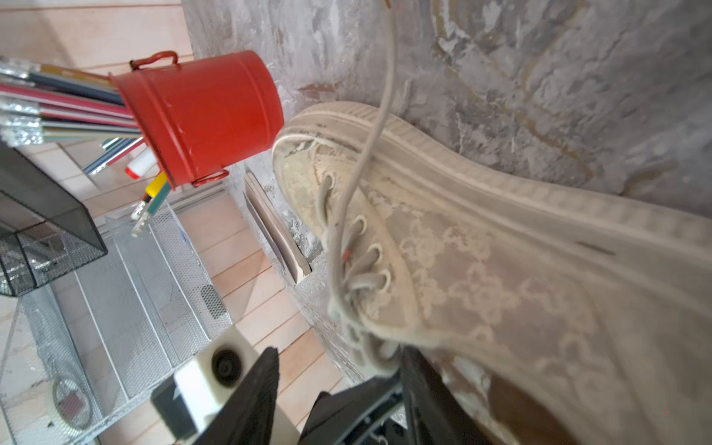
- Looking at this frame, should the TCP go left to align with the red pencil cup? Yes or no?
= Yes.
